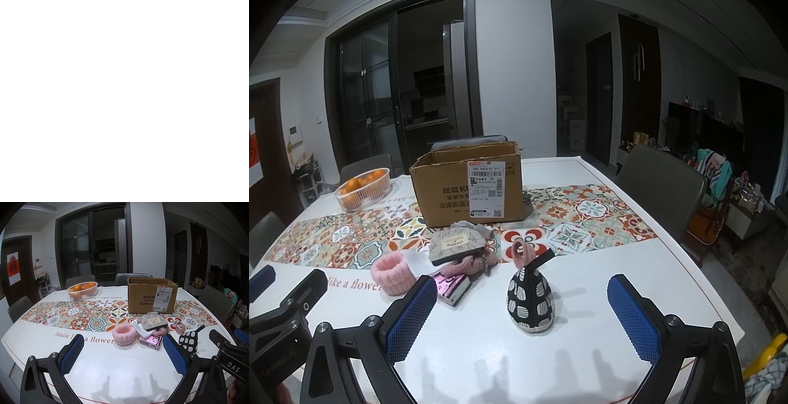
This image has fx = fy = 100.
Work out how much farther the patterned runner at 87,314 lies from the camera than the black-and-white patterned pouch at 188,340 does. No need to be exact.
Subtracting the depth of the black-and-white patterned pouch at 188,340 from that of the patterned runner at 87,314 gives 249 mm.
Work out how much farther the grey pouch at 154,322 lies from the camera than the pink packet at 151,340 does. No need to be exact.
Subtracting the depth of the pink packet at 151,340 from that of the grey pouch at 154,322 gives 54 mm.
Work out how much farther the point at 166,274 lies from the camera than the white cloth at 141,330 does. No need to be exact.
Subtracting the depth of the white cloth at 141,330 from that of the point at 166,274 gives 3011 mm.
